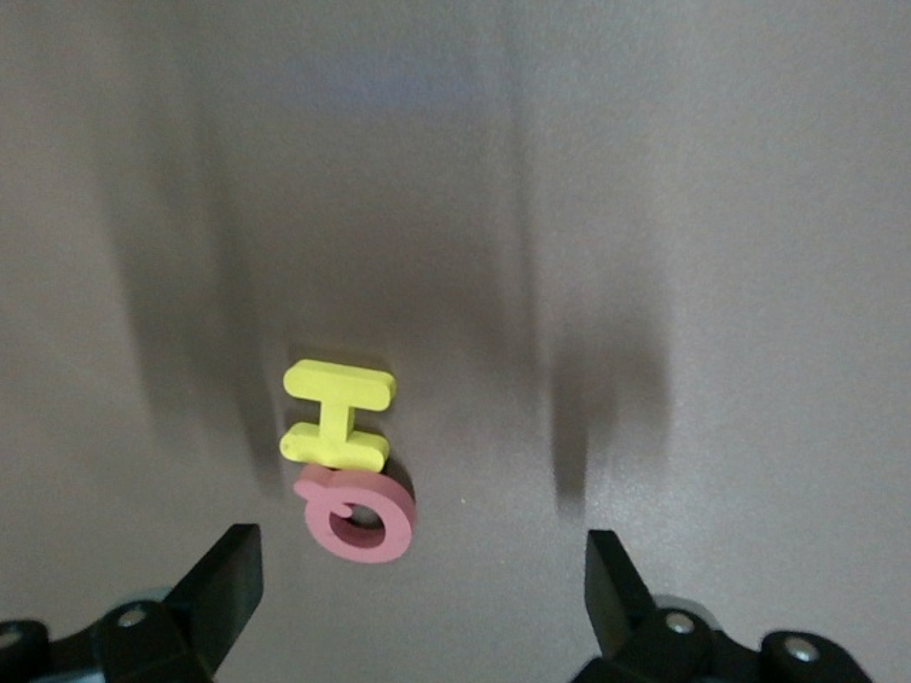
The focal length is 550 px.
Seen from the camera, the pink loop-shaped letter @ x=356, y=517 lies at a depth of seventeen centimetres.
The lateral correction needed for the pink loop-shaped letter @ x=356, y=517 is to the left.
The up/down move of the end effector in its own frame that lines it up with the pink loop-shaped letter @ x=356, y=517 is one centimetre up.
